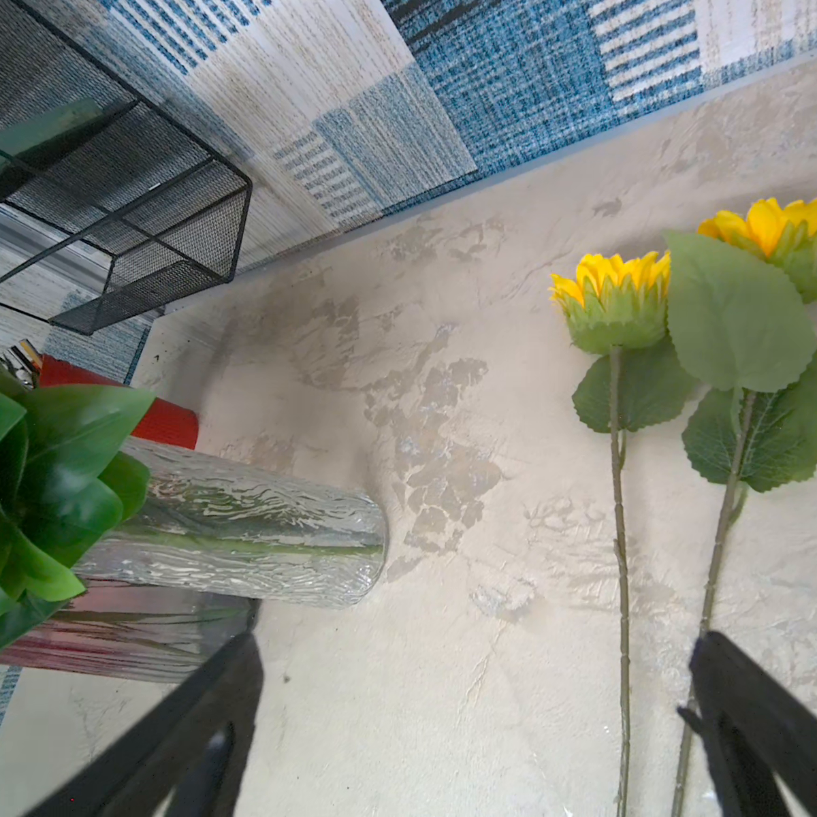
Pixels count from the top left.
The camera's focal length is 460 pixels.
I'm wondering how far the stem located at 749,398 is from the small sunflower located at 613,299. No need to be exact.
0.09 m

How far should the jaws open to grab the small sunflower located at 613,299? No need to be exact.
0.06 m

